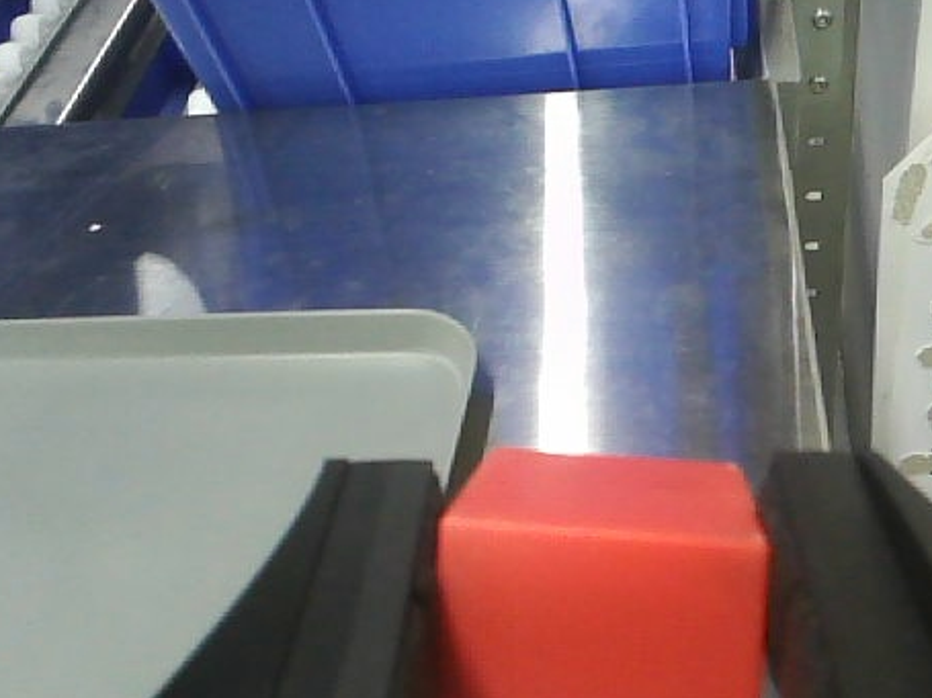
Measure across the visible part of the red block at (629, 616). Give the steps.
Actual size ~ 3.2 cm
Opposite edges: (441, 611), (765, 620)
Apparent size = sqrt((765 - 441)**2 + (620 - 611)**2) = 324 px
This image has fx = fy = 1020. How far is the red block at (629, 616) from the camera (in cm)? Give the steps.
Distance = focal length * actual size / apparent size = 1020 * 3.2 / 324 = 10.1 cm
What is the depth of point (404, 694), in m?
0.083
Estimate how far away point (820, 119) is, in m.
0.738
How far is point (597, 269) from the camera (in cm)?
44.2
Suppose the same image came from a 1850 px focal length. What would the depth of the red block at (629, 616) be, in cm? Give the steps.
Distance = focal length * actual size / apparent size = 1850 * 3.2 / 324 = 18.3 cm
